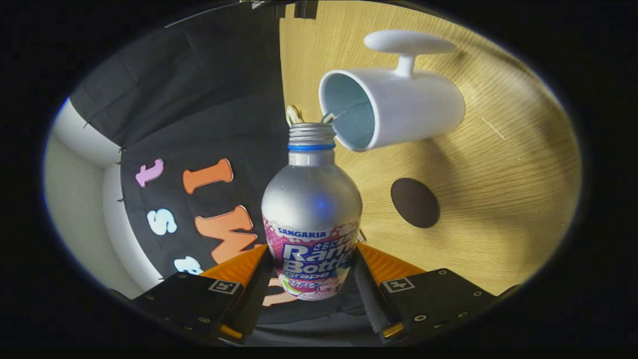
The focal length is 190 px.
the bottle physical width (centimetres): 6
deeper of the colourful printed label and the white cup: colourful printed label
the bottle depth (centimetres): 9
